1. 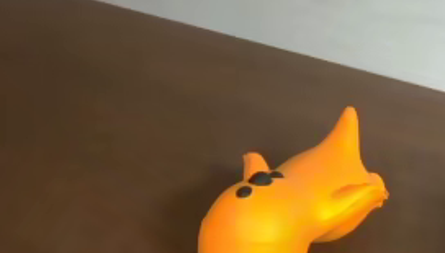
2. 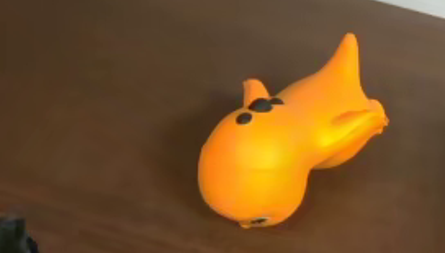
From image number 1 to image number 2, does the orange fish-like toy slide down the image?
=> no
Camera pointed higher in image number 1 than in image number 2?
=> yes
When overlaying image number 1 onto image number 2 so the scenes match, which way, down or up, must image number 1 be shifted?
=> up
